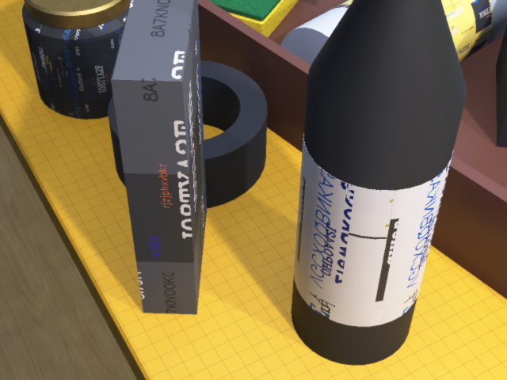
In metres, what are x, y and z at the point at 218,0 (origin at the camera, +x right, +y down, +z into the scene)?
(-0.031, -0.167, 0.728)

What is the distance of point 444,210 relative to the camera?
0.544 meters

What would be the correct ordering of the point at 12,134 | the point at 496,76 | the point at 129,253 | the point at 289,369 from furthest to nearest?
the point at 496,76 > the point at 12,134 > the point at 129,253 > the point at 289,369

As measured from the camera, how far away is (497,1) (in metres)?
0.667

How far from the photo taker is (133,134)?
421mm

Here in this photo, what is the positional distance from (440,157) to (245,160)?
0.211 meters

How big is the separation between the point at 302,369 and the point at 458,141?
24.3 centimetres

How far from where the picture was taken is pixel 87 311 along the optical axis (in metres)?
1.485

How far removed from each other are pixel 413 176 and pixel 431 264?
182 millimetres

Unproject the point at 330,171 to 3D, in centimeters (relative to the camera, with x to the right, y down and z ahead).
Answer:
(3.7, -0.9, 40.2)

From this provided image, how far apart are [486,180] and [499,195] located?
14mm

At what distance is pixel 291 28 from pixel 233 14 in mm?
59

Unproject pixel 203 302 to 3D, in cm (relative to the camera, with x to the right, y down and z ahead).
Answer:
(-3.2, 7.3, 53.5)

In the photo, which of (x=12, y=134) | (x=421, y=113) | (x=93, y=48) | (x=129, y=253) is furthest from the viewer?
(x=12, y=134)

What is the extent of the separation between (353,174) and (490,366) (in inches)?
7.29

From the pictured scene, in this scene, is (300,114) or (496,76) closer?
(300,114)

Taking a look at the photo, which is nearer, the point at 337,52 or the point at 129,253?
the point at 337,52

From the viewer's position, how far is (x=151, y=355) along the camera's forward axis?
50.6cm

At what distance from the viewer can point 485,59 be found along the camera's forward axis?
28.36 inches

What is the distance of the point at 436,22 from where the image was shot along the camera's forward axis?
359mm

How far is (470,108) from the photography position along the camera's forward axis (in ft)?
2.209

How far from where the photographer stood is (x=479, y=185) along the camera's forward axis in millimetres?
508

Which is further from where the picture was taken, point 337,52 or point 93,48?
point 93,48
